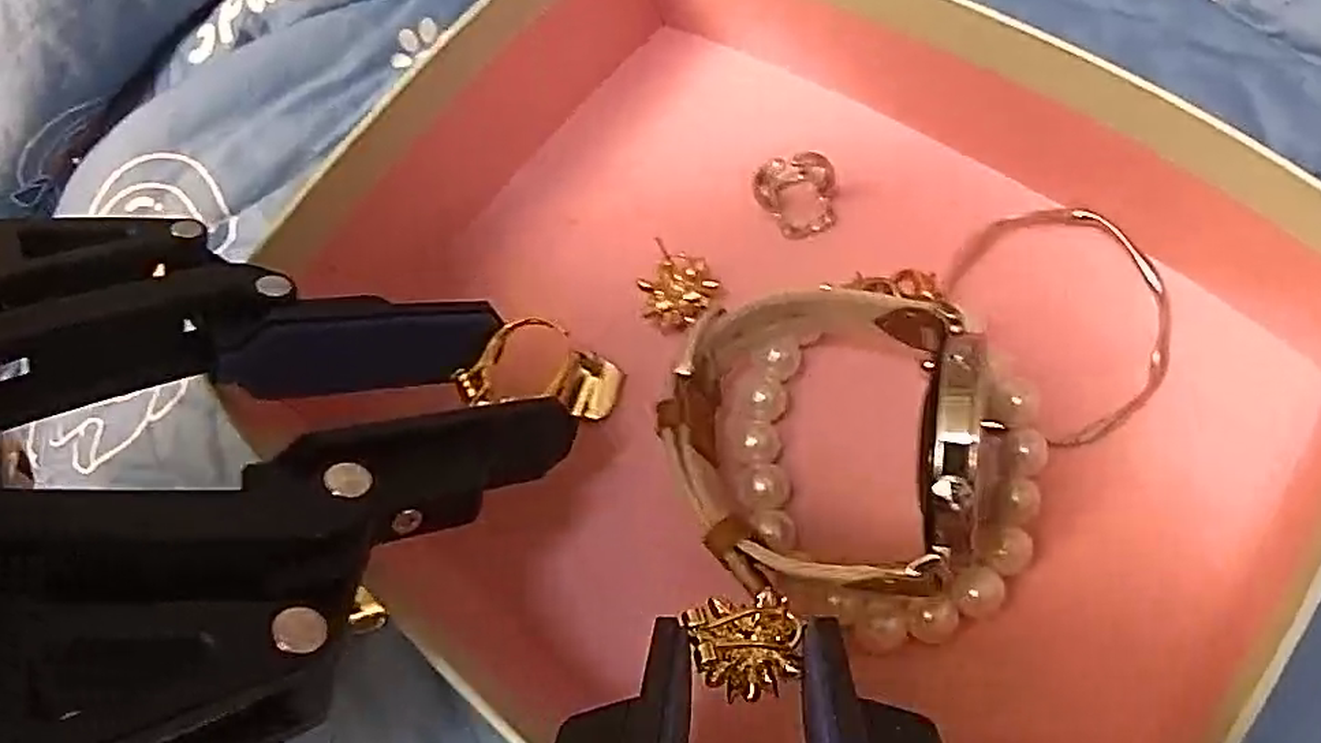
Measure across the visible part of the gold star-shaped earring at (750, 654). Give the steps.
Physical span ≈ 1.4 cm
Opposite edges: (739, 605), (760, 696)
Span in pixels = √((760 - 739)² + (696 - 605)²) = 93 px
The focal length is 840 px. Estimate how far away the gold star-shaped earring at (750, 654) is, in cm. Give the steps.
Distance = focal length · physical span / span in pixels = 840 · 1.4 / 93 = 12.6 cm
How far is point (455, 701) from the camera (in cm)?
16.5
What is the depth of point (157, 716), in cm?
7.5
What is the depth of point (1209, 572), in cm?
14.3
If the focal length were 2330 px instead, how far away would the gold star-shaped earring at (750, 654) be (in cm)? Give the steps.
Distance = focal length · physical span / span in pixels = 2330 · 1.4 / 93 = 35.1 cm
